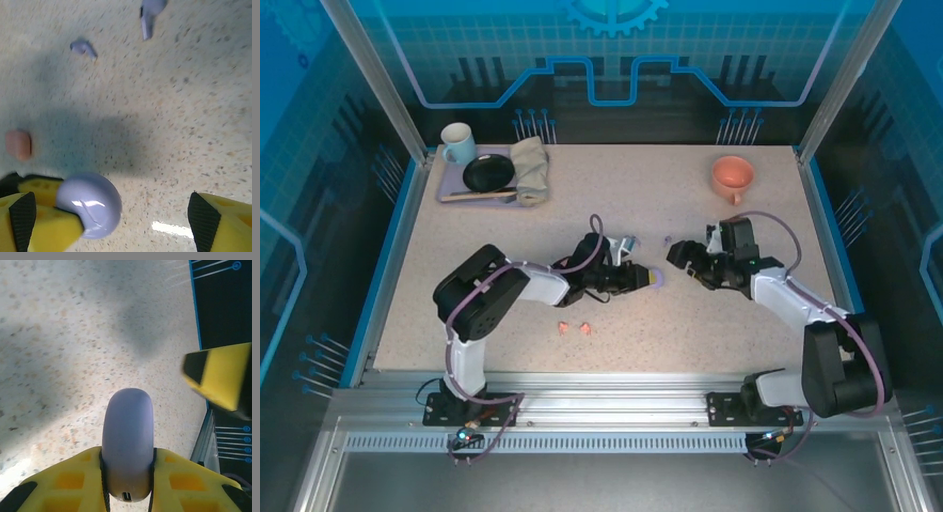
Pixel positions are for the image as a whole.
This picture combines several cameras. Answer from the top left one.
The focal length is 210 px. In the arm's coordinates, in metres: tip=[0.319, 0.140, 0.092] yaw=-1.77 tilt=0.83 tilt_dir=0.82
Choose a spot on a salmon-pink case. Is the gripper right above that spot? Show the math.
Salmon-pink case: at (18, 144)
Going straight down, the gripper lands at: (188, 166)
Error right in the image: about -0.246 m
Error up in the image: about -0.004 m
Image right, in the arm's axes = (cos(yaw), sin(yaw)) = (cos(-1.77), sin(-1.77)) = (-0.198, -0.980)
Image up, in the arm's axes = (-sin(yaw), cos(yaw)) = (0.980, -0.198)
Move = error right * image right + error up * image up = -0.246 * (-0.198, -0.980) + (-0.004) * (0.980, -0.198) = (0.045, 0.242) m
New position = tip + move = (0.319, 0.140) + (0.045, 0.242) = (0.364, 0.382) m
Distance to move = sqrt(0.045^2 + 0.242^2) = 0.246 m
Lined up (within 0.02 m)? 0.246 >= 0.02, so no
